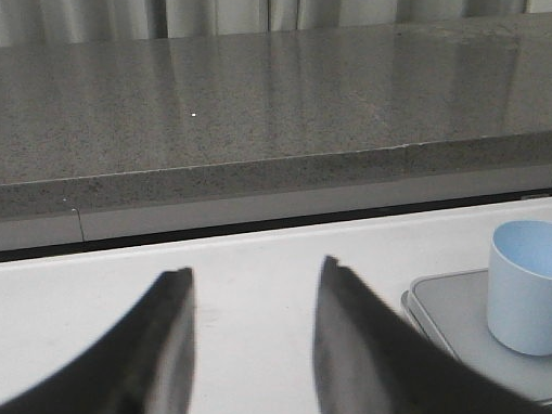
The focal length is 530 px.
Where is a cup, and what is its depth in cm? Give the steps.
Position in the image: (539, 311)
Edges: (538, 354), (548, 221)
Span in the image = √((548 − 538)² + (354 − 221)²) = 133 px
Actual span ≈ 10.0 cm
Distance = focal length × actual span ÷ span in the image = 530 × 10.0 ÷ 133 = 39.8 cm
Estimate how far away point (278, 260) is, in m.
0.582
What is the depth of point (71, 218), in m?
0.585
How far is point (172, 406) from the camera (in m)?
0.091
